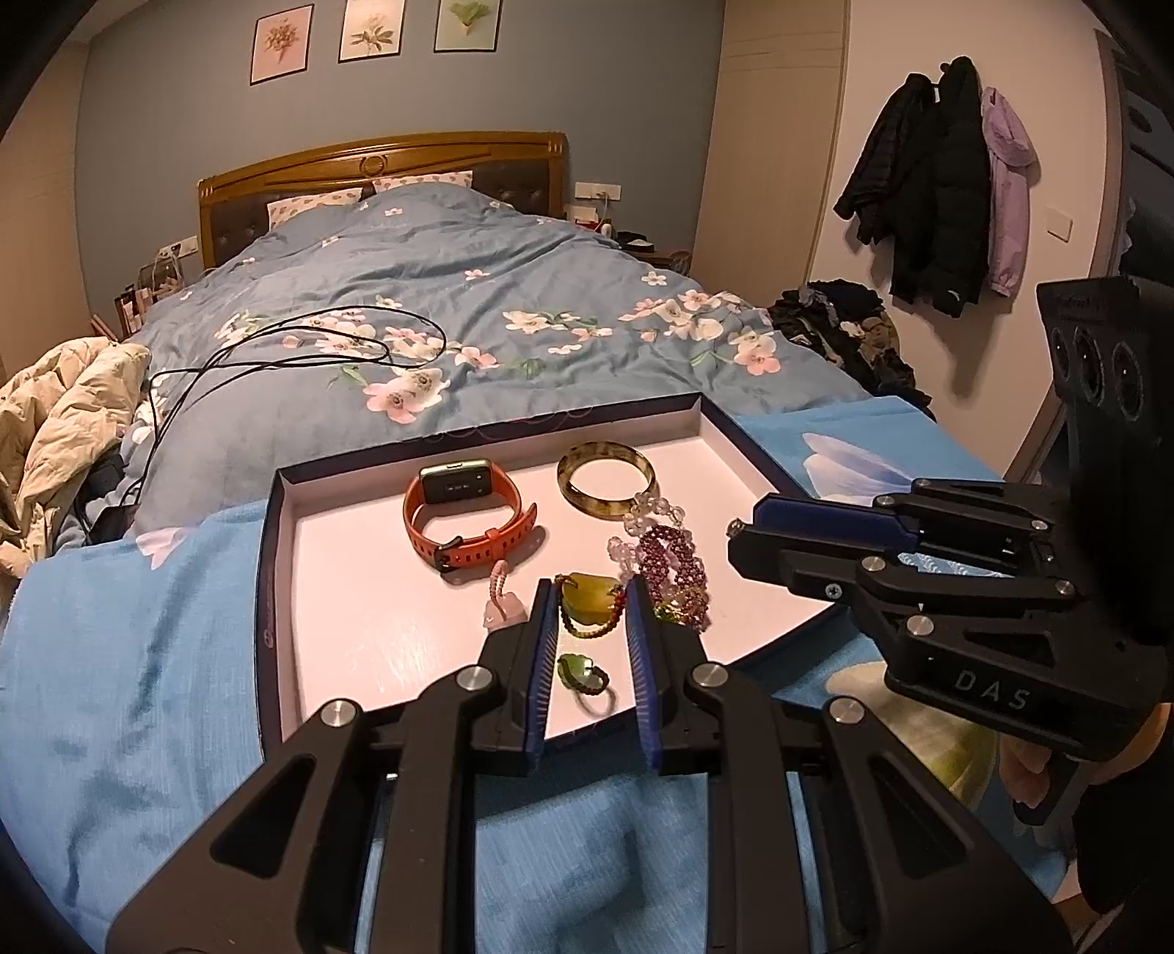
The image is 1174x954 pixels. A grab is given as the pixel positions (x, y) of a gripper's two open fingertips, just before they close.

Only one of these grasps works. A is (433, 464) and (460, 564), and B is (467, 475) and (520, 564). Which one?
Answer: B

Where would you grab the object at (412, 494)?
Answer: [[391, 531], [549, 512]]

